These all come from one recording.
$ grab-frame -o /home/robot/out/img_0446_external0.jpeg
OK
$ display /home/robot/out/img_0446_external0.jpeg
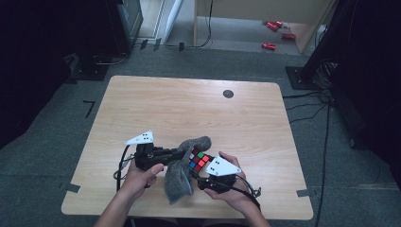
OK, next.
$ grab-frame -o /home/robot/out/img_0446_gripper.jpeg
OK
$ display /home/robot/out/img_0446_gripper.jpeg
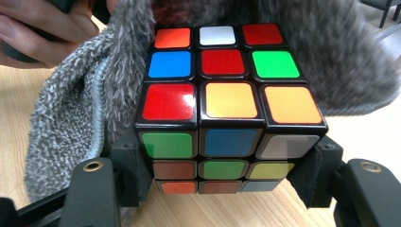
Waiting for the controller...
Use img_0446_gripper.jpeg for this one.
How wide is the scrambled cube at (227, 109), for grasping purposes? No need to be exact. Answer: 6cm.
